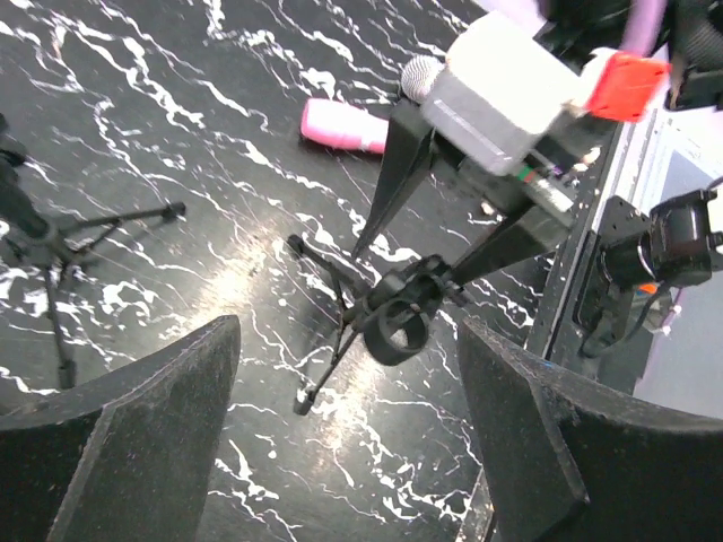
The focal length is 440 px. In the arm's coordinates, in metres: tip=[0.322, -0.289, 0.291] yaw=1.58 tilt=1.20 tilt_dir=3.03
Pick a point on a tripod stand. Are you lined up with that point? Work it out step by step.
Tripod stand: pixel (36, 239)
Going straight down, the gripper lands at: (257, 380)
Offset right in the image ≈ -0.164 m
Offset up in the image ≈ 0.083 m
Image right, in the arm's axes = (cos(yaw), sin(yaw)) = (cos(1.58), sin(1.58)) = (-0.009, 1.000)
Image up, in the arm's axes = (-sin(yaw), cos(yaw)) = (-1.000, -0.009)
Move = offset right · image right + offset up · image up = -0.164 · (-0.009, 1.000) + 0.083 · (-1.000, -0.009) = (-0.082, -0.165) m
New position = tip + move = (0.322, -0.289) + (-0.082, -0.165) = (0.240, -0.454) m
Distance to move = √((-0.082)² + (-0.165)²) = 0.184 m
Lined up (within 0.02 m)? 0.184 ≥ 0.02, so no
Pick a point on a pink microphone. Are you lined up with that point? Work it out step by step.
Pink microphone: pixel (337, 124)
Going straight down, the gripper lands at: (257, 380)
Offset right in the image ≈ 0.056 m
Offset up in the image ≈ 0.251 m
Image right, in the arm's axes = (cos(yaw), sin(yaw)) = (cos(1.58), sin(1.58)) = (-0.009, 1.000)
Image up, in the arm's axes = (-sin(yaw), cos(yaw)) = (-1.000, -0.009)
Move = offset right · image right + offset up · image up = 0.056 · (-0.009, 1.000) + 0.251 · (-1.000, -0.009) = (-0.252, 0.054) m
New position = tip + move = (0.322, -0.289) + (-0.252, 0.054) = (0.070, -0.235) m
Distance to move = √((-0.252)² + 0.054²) = 0.258 m
Lined up (within 0.02 m)? 0.258 ≥ 0.02, so no
